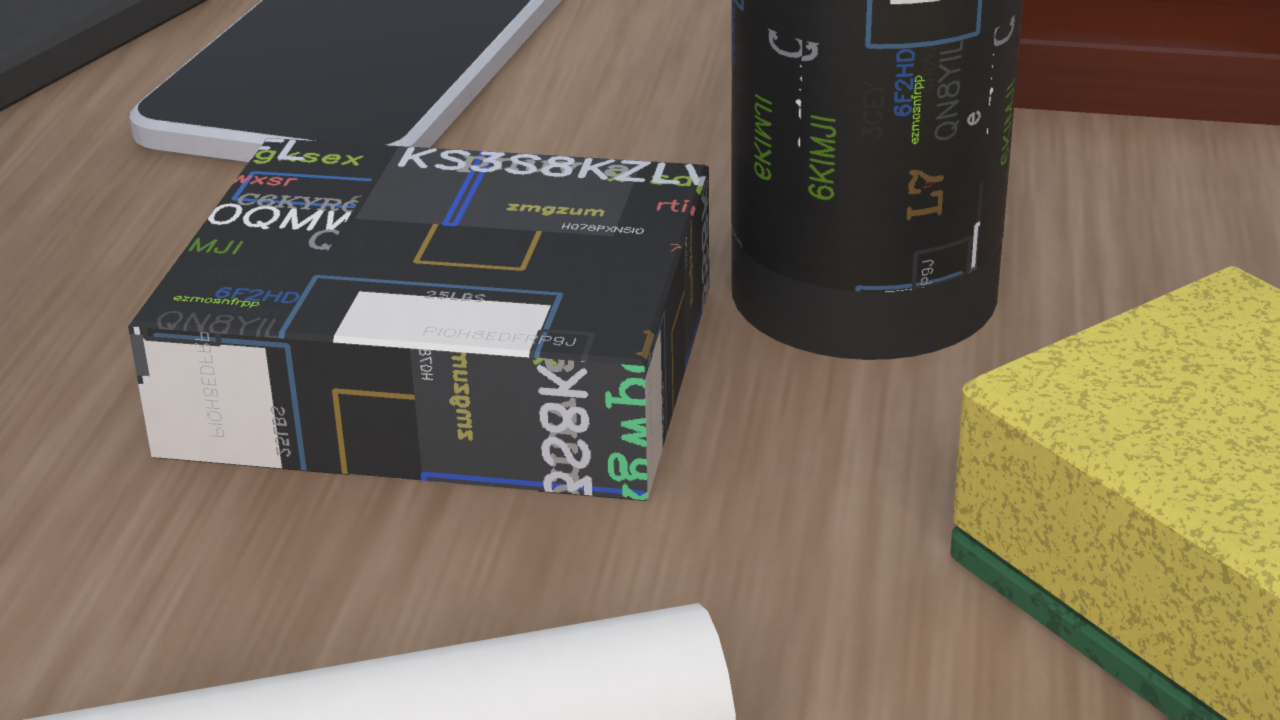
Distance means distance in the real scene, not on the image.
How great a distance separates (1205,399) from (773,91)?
0.100m

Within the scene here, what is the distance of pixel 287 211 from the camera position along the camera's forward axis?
383mm

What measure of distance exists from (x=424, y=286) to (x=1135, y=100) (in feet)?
0.641

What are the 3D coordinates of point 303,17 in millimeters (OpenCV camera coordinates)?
(-84, -85, 513)

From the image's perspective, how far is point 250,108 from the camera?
46.9cm

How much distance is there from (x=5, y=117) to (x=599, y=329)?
208mm

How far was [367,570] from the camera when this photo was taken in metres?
0.338

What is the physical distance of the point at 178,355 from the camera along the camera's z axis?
1.156ft

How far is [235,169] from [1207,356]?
23.1 centimetres

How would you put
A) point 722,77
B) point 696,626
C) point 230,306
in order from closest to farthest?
point 696,626
point 230,306
point 722,77

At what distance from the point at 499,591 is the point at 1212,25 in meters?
0.270

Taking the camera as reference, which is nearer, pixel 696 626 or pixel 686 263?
pixel 696 626

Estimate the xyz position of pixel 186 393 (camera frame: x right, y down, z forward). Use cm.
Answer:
(-7.9, 0.6, 35.7)

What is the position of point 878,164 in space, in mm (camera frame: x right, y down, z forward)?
(43, -35, 367)

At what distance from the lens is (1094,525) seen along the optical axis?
0.303 metres

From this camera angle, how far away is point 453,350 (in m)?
0.342

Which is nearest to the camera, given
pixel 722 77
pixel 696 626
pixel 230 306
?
pixel 696 626

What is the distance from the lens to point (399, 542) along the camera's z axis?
1.130 feet

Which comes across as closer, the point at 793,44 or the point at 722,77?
the point at 793,44

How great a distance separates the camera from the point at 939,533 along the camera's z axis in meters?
0.343

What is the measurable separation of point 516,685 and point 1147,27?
301mm

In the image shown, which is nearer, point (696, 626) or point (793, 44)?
point (696, 626)

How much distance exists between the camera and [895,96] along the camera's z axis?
0.360m
